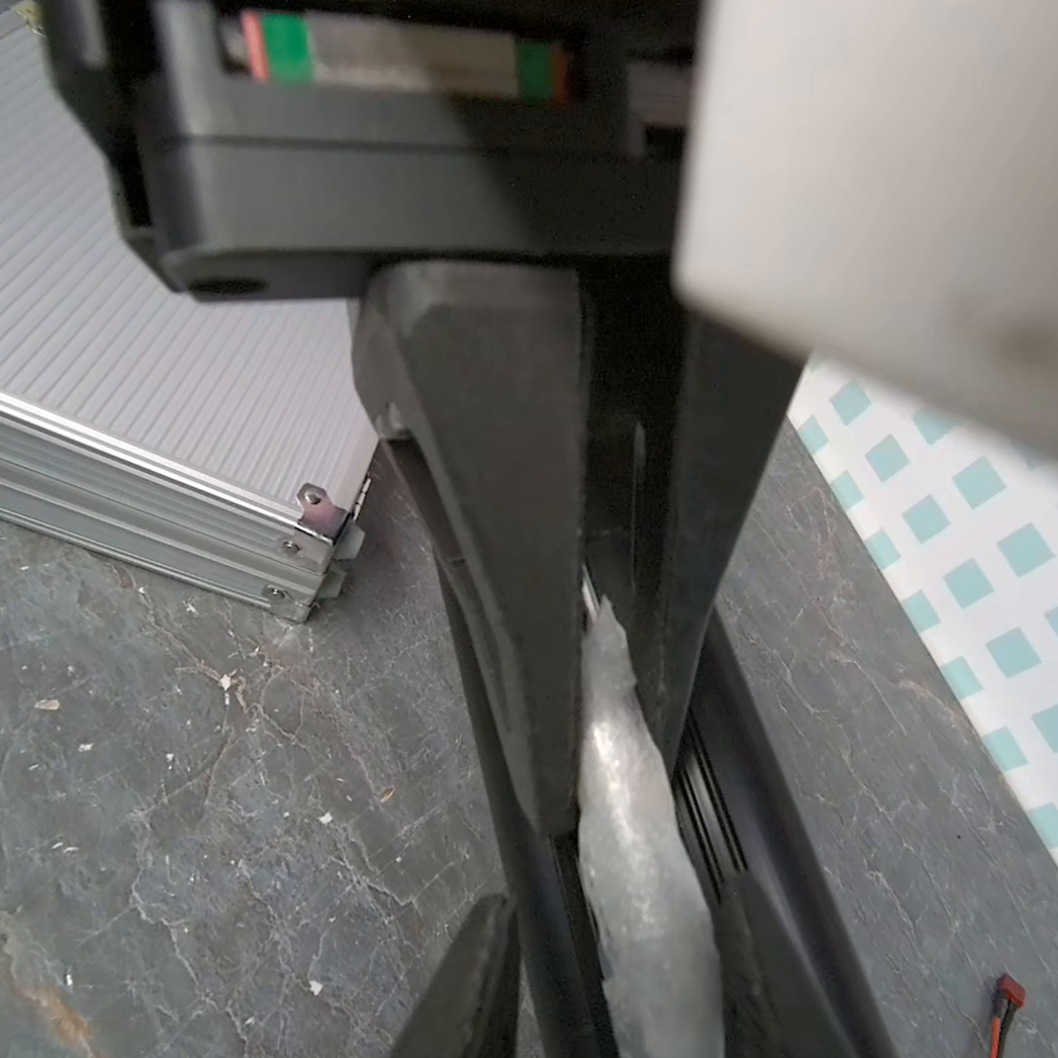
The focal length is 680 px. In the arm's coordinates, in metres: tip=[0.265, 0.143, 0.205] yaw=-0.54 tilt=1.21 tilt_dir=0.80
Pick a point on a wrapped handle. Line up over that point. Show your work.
Wrapped handle: pixel (649, 919)
Where the gripper would land: (612, 949)
Gap right in the picture ≈ 0.001 m
Gap up in the picture ≈ 0.002 m
Picture right, in the arm's axes = (cos(yaw), sin(yaw)) = (cos(-0.54), sin(-0.54)) = (0.858, -0.514)
Picture up, in the arm's axes = (-sin(yaw), cos(yaw)) = (0.514, 0.858)
Move = gap right · picture right + gap up · picture up = 0.001 · (0.858, -0.514) + 0.002 · (0.514, 0.858) = (0.002, 0.001) m
New position = tip + move = (0.265, 0.143) + (0.002, 0.001) = (0.267, 0.144) m
Distance to move = √(0.002² + 0.001²) = 0.002 m
Lined up before moving (within 0.02 m)? 0.002 < 0.02, so yes
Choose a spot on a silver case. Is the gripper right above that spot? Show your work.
Silver case: pixel (18, 288)
Where the gripper would land: (612, 949)
Gap right in the picture ≈ -0.169 m
Gap up in the picture ≈ 0.197 m
Picture right, in the arm's axes = (cos(yaw), sin(yaw)) = (cos(-0.54), sin(-0.54)) = (0.858, -0.514)
Picture up, in the arm's axes = (-sin(yaw), cos(yaw)) = (0.514, 0.858)
Move = gap right · picture right + gap up · picture up = -0.169 · (0.858, -0.514) + 0.197 · (0.514, 0.858) = (-0.044, 0.256) m
New position = tip + move = (0.265, 0.143) + (-0.044, 0.256) = (0.221, 0.399) m
Distance to move = √((-0.044)² + 0.256²) = 0.260 m
Lined up (within 0.02 m)? 0.260 ≥ 0.02, so no
